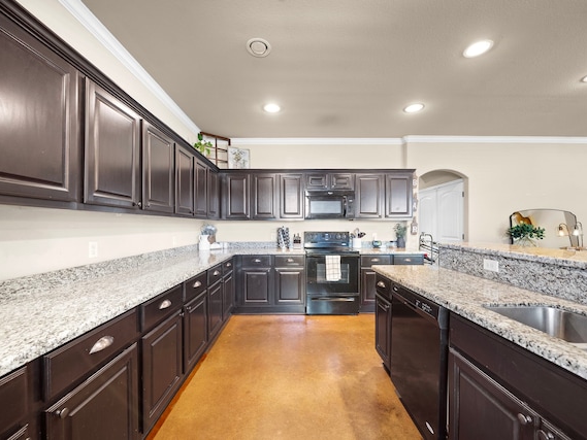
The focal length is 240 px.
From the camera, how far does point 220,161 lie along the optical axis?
388 cm

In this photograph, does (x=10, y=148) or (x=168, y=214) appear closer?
(x=10, y=148)

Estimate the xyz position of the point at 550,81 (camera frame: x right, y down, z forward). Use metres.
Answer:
(2.60, -1.40, 2.39)

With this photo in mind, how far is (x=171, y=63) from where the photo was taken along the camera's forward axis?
2.11m

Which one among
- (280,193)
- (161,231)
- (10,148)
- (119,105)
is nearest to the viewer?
(10,148)

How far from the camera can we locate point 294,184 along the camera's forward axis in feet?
12.3

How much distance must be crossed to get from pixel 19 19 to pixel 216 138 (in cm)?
295

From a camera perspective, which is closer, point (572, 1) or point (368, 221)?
point (572, 1)

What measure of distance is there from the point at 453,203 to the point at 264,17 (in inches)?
177

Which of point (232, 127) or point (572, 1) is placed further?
point (232, 127)

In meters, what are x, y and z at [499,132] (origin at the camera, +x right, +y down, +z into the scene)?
(3.24, -1.38, 3.72)

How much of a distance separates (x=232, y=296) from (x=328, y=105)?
2.77 metres

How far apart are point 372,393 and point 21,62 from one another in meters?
2.81

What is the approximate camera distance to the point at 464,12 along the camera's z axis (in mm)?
1617

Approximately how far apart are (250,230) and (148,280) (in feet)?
8.07

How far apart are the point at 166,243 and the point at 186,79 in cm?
177

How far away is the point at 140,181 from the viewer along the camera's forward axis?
1.73 m

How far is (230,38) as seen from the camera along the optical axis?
6.00 ft

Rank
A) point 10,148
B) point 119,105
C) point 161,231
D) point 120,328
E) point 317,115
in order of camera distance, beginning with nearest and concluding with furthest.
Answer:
point 10,148, point 120,328, point 119,105, point 161,231, point 317,115

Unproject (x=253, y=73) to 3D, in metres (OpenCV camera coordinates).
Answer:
(-0.38, -1.39, 2.25)

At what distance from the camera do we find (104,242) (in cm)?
187

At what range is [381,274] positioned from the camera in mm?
2045

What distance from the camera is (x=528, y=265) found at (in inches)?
54.8
